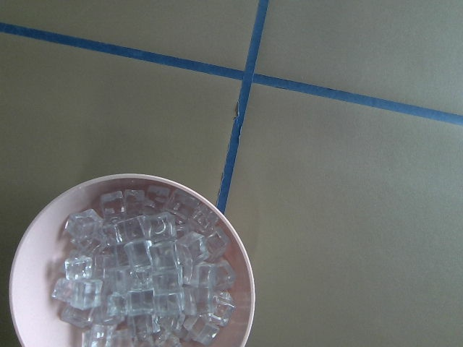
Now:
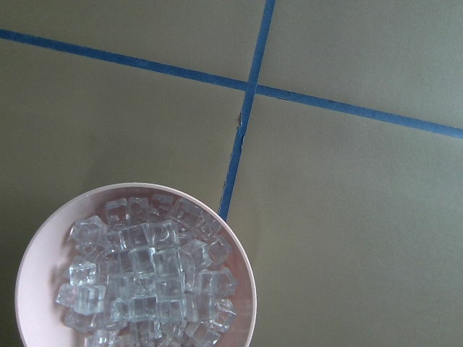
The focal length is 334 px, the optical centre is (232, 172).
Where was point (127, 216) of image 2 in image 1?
[123, 209]
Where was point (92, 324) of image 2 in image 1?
[89, 319]
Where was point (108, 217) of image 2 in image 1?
[103, 210]
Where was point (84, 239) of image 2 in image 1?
[79, 233]
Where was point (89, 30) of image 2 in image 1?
[81, 20]
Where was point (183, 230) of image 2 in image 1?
[180, 222]
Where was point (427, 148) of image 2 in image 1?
[429, 136]
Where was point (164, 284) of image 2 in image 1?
[161, 277]
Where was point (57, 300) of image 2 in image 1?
[53, 295]
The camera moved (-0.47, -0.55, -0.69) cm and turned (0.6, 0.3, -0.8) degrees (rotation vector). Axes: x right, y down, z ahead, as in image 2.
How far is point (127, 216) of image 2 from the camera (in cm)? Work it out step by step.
In image 1: (123, 209)
Lens distortion: small
With the camera's turn undone = (123, 209) rotated by (-0.6, -0.3, 0.8) degrees = (120, 211)
Parallax in x = 120 − 127 = -7 px, too small to triangulate
Estimated depth ≈ 32.2 cm
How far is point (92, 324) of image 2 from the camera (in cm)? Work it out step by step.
In image 1: (89, 319)
Lens distortion: small
With the camera's turn undone = (89, 319) rotated by (-0.6, -0.3, 0.8) degrees = (84, 321)
Parallax in x = 84 − 92 = -8 px, too small to triangulate
Estimated depth ≈ 32.1 cm
